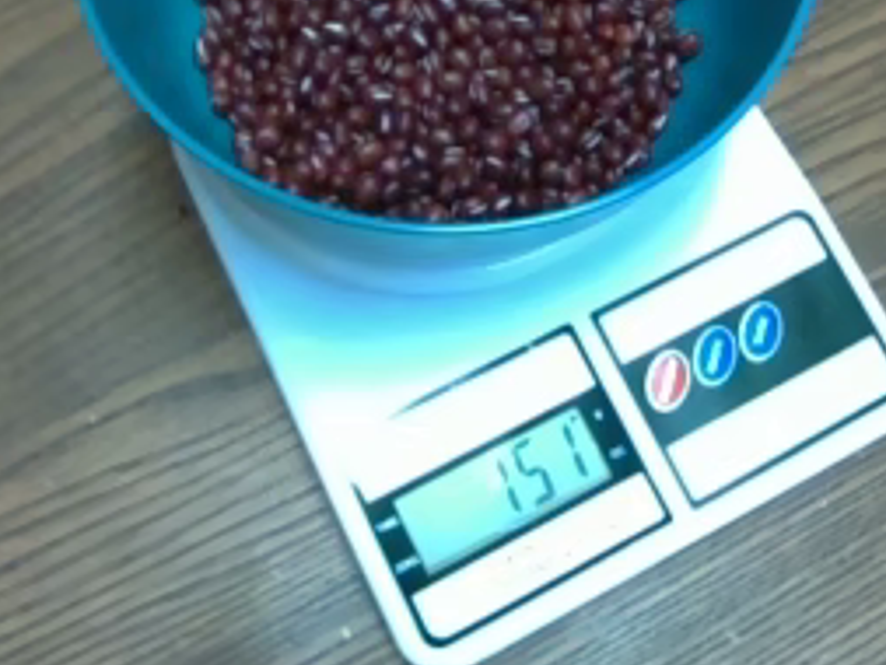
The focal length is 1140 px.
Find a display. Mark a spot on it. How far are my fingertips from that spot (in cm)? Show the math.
Where the fingertips would meet: at (480, 587), depth ≈ 9.5 cm
Display: at (537, 474), depth ≈ 28.6 cm
Forward = object depth − fingertip depth = 28.6 − 9.5 = 19.1 cm
Right of the fingertips ≈ 1.2 cm
Down from the fingertips ≈ 3.9 cm
Distance = √(forward² + right² + down²) = √(19.1² + 1.2² + 3.9²) = 19.5 cm
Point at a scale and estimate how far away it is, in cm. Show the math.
Pixel: (562, 404)
Edge pixels: (295, 423), (805, 181)
Apparent size = √((805 − 295)² + (423 − 181)²) = 565 px
Actual size ≈ 15.1 cm
Depth = focal length × actual size / apparent size = 1140 × 15.1 / 565 = 30.5 cm
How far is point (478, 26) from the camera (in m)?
0.292
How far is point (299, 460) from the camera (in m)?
0.301
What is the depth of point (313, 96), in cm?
28.1
